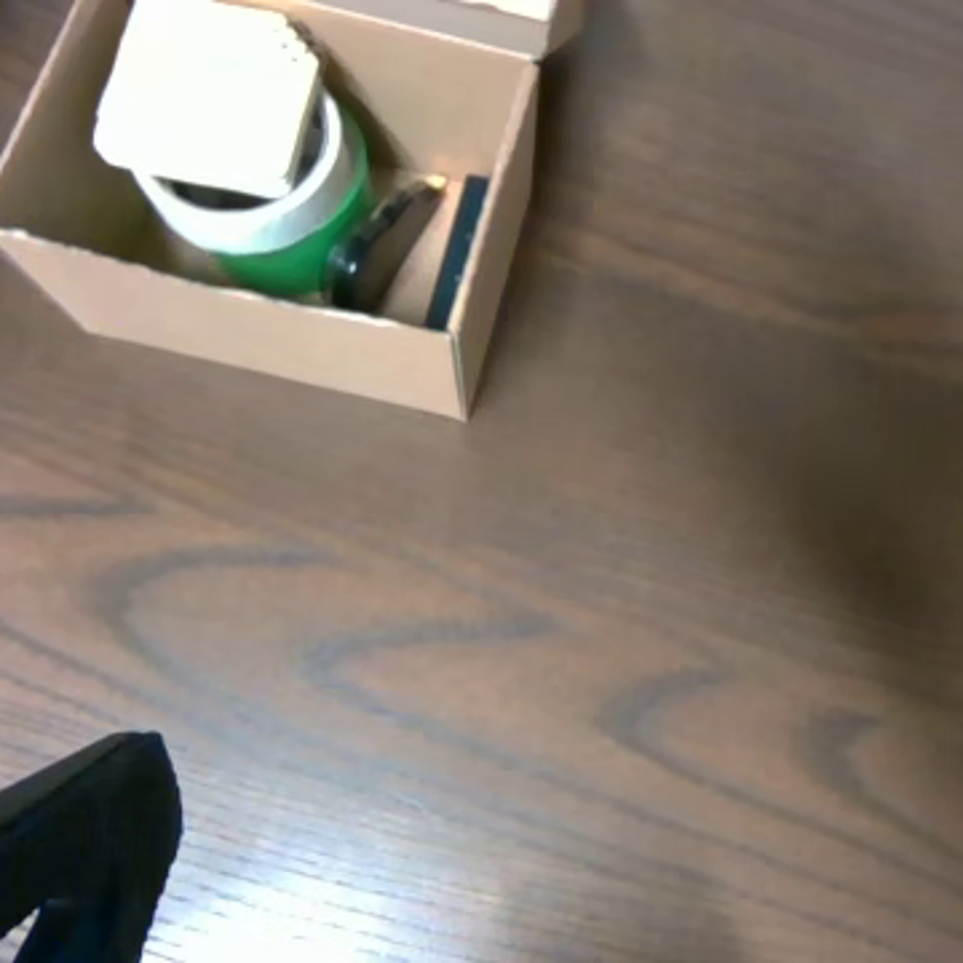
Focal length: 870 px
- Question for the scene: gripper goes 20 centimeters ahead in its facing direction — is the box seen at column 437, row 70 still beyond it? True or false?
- True.
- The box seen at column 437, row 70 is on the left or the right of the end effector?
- The answer is left.
